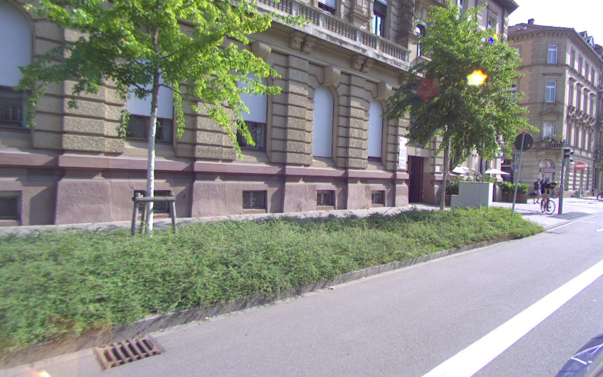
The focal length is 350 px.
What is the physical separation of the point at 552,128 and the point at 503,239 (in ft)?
108

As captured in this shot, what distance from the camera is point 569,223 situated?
13.7 meters

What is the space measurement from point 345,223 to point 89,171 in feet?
21.4

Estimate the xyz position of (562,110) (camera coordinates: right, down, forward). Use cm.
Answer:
(2541, -724, 3428)

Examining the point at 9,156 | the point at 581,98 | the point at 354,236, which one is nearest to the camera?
the point at 354,236

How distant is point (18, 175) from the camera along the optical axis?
7.96m

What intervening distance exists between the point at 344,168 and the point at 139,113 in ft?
26.7

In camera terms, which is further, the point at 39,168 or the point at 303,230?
the point at 39,168

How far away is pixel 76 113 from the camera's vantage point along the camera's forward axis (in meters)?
8.49

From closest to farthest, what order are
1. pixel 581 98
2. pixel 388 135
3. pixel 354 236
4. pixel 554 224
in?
pixel 354 236, pixel 554 224, pixel 388 135, pixel 581 98

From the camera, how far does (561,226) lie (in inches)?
496

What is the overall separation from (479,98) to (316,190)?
6444 mm

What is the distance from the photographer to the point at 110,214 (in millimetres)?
8859

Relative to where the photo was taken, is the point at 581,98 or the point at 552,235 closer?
the point at 552,235

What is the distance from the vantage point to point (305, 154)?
13147 mm

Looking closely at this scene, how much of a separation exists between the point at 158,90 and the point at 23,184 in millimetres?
4680

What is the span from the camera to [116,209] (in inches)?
361

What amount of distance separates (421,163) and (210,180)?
13043 millimetres

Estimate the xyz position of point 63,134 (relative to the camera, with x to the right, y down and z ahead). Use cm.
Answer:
(-570, -126, 838)

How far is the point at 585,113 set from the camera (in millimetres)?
38878

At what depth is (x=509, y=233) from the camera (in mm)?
9947

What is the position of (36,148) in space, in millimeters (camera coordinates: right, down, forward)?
(-6199, -889, 8187)

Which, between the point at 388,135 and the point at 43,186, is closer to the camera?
the point at 43,186
